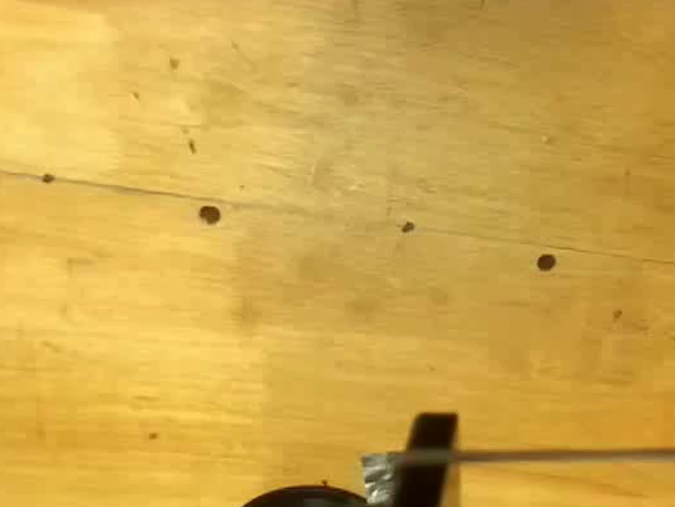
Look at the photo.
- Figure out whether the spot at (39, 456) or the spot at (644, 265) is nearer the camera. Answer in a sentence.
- Depth-wise, of the spot at (644, 265) and the spot at (39, 456), the nearer is the spot at (644, 265).
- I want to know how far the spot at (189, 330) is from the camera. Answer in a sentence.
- Seen from the camera, the spot at (189, 330) lies at a depth of 19.1 inches.
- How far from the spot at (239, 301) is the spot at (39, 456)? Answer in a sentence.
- The actual distance between the spot at (39, 456) and the spot at (239, 301) is close to 5.6 inches.
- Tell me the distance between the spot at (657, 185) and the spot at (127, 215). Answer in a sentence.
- The real-world distance between the spot at (657, 185) and the spot at (127, 215) is approximately 9.6 inches.
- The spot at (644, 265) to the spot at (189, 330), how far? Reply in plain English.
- Straight-line distance, the spot at (644, 265) to the spot at (189, 330): 8.9 inches.
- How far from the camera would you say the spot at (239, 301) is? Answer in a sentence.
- In this image, the depth of the spot at (239, 301) is roughly 18.7 inches.
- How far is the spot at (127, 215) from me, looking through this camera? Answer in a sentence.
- In this image, the depth of the spot at (127, 215) is roughly 18.0 inches.
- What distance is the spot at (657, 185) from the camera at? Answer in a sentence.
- Seen from the camera, the spot at (657, 185) lies at a depth of 16.9 inches.
